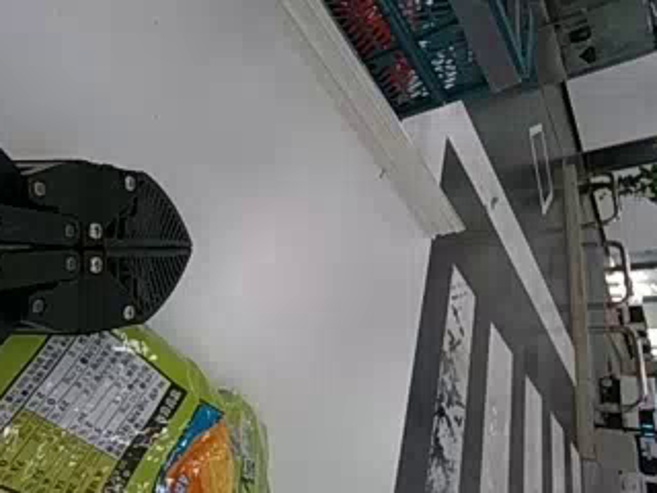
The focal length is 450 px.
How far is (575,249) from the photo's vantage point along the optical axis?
6652 millimetres

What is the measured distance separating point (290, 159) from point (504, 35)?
0.778 ft

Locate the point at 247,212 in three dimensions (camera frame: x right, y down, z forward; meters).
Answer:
(-0.061, -0.025, 0.332)

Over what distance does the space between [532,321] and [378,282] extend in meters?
4.277

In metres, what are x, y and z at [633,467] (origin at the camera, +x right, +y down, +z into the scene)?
(3.620, 2.627, 5.308)

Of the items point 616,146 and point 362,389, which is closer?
point 362,389

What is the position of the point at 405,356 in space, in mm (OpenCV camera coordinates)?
(85, 122, 498)

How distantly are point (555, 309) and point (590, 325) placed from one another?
4.886 ft

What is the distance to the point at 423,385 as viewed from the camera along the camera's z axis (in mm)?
2205

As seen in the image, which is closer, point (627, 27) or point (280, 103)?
point (280, 103)

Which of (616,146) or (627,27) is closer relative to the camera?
(627,27)

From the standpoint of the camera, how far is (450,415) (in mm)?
2413

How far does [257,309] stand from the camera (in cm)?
32.6

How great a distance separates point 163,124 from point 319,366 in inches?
8.78

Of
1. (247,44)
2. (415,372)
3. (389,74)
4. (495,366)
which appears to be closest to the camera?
(247,44)

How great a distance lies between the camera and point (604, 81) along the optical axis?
8912mm

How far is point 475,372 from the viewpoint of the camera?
2.817 metres

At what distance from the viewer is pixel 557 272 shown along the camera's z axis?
18.845 feet

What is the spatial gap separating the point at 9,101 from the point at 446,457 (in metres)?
2.516

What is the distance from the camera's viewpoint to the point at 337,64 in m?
0.428

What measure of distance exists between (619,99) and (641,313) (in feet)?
19.408

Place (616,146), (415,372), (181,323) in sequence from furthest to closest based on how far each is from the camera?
(616,146) > (415,372) > (181,323)

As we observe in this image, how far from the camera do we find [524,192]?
4.802 meters
